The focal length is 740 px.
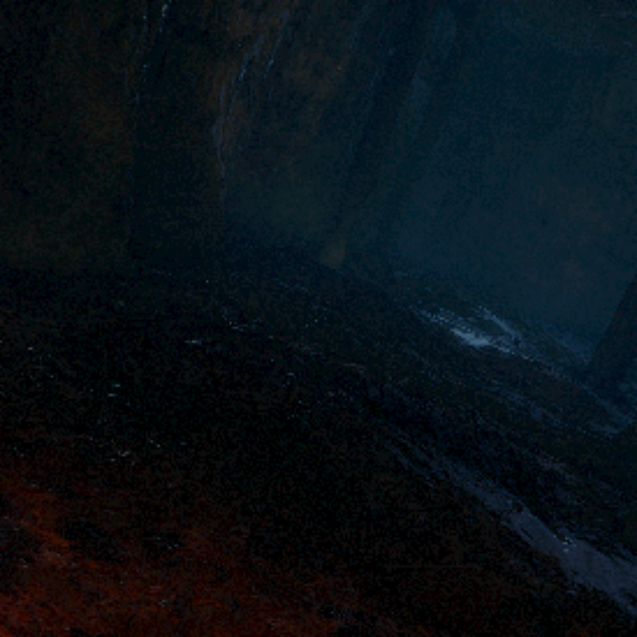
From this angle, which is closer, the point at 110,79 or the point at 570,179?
the point at 110,79

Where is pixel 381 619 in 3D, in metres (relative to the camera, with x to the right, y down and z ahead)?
(0.24, 1.14, 2.64)

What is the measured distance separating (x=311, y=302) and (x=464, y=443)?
3010mm

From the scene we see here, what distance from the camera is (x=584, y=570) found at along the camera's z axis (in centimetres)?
372

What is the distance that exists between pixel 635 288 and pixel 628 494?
16.4 feet

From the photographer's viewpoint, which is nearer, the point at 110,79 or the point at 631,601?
the point at 631,601

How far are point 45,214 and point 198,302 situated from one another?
3.76 ft

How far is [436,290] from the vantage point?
1153cm

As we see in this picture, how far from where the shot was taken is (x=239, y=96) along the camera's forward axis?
8001 millimetres

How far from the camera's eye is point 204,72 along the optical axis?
6.54 meters

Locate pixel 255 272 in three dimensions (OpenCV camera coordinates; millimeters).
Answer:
(-588, -406, 7808)

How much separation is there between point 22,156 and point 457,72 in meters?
9.01

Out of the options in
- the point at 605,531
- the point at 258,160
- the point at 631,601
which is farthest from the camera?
the point at 258,160

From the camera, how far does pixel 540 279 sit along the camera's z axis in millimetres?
14571

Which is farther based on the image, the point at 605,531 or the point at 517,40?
the point at 517,40

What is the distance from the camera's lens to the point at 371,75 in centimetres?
1115

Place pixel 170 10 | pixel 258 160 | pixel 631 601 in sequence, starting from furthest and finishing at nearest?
1. pixel 258 160
2. pixel 170 10
3. pixel 631 601

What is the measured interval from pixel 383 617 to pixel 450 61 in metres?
11.0

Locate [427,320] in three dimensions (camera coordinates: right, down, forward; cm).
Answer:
(132, 7, 884)

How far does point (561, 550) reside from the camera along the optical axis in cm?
385

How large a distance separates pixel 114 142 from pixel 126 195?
339 millimetres

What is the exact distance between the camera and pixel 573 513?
4.54 m

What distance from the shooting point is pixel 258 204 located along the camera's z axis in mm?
9985
